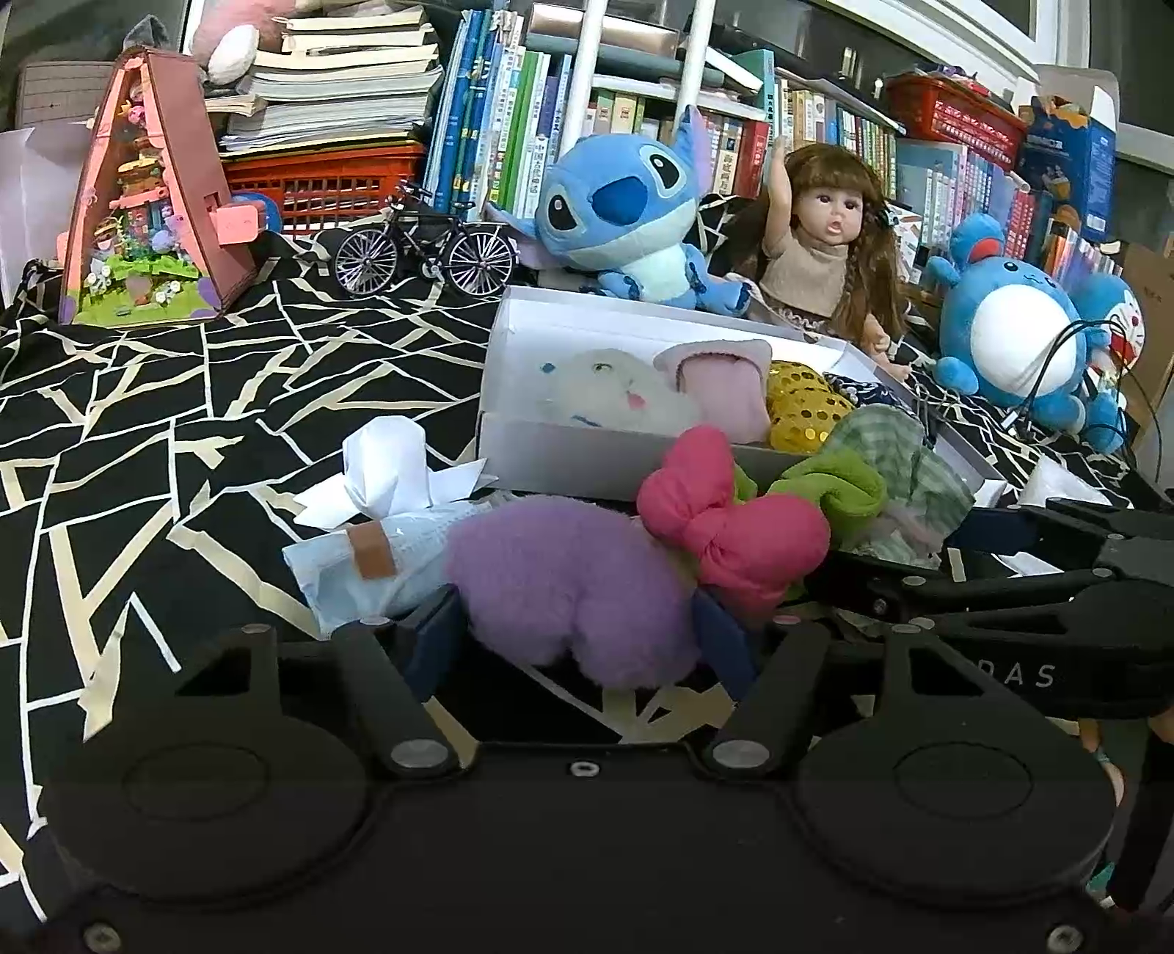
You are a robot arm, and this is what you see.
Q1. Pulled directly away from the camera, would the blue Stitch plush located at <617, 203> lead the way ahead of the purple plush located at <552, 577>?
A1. yes

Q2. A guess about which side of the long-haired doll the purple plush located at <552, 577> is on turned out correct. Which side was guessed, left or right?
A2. left

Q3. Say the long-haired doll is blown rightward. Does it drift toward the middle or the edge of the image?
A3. the edge

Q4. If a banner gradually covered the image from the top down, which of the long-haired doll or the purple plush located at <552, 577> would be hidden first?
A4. the long-haired doll

